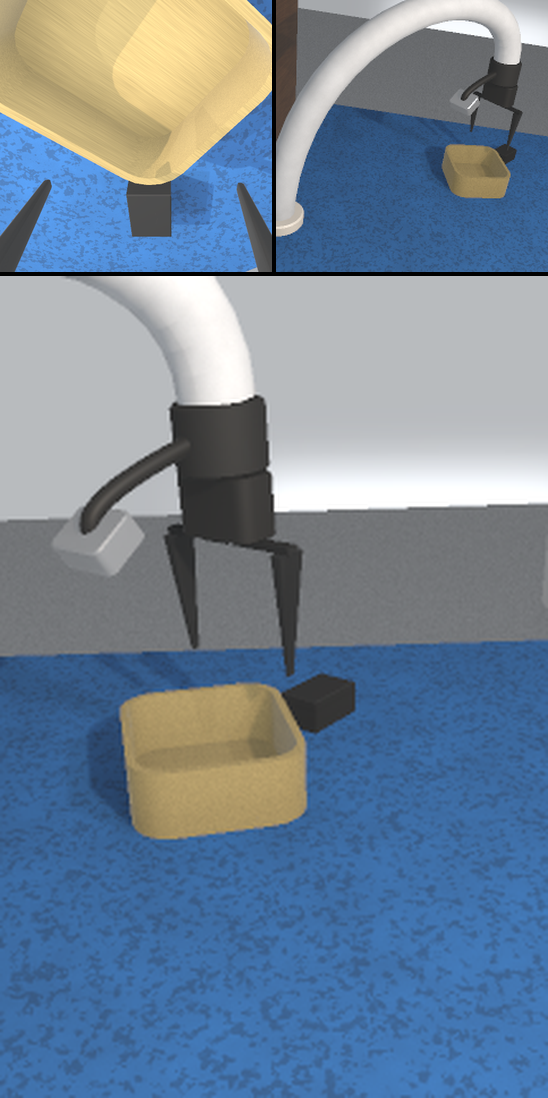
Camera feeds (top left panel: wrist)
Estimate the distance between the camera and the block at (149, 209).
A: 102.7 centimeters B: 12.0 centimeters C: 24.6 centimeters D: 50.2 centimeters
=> C: 24.6 centimeters
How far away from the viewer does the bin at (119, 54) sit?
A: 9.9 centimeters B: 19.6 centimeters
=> B: 19.6 centimeters
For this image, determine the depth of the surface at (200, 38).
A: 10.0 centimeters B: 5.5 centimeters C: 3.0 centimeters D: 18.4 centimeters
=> D: 18.4 centimeters
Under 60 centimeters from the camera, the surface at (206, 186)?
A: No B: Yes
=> B: Yes
